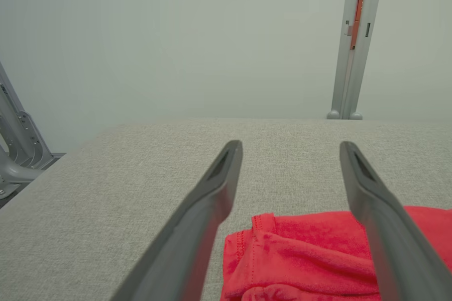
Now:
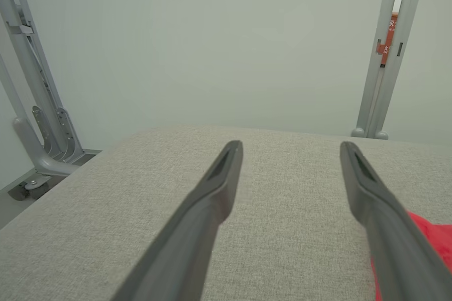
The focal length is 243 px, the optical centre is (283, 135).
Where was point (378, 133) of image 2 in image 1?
[352, 114]
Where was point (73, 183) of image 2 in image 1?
[38, 187]
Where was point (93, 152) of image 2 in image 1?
[61, 155]
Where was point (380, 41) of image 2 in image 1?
[348, 22]
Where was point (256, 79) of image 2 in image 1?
[226, 67]
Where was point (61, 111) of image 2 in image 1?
[23, 114]
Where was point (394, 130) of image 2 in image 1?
[366, 109]
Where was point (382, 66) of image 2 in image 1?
[352, 48]
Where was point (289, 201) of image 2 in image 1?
[261, 186]
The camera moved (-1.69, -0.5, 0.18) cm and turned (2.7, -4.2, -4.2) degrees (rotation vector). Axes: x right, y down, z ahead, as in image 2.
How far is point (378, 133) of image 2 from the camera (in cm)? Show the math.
In image 1: (352, 114)
Lens distortion: small
Corrected for the turn = (352, 114) rotated by (-2.7, 4.2, 4.2) degrees = (372, 131)
Disparity in x = 372 − 378 = -6 px, too small to triangulate
Depth by eye ≈ 74.6 cm
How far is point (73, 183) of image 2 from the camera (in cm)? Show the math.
In image 1: (38, 187)
Lens distortion: too large to triangulate
Depth by eye ≈ 31.5 cm
